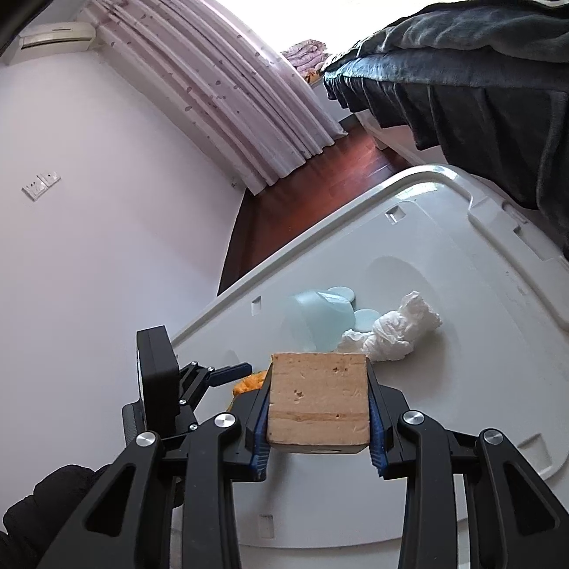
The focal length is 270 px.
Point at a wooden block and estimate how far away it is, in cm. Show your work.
Position in the image: (320, 403)
Opposite edges: (269, 396), (368, 403)
Span in pixels = sqrt((368 - 269)^2 + (403 - 396)^2) = 99 px
Real span ≈ 3.2 cm
Distance = focal length * real span / span in pixels = 270 * 3.2 / 99 = 8.7 cm
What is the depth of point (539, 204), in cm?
16.2
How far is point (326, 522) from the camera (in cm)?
16.1
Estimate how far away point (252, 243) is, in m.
1.481
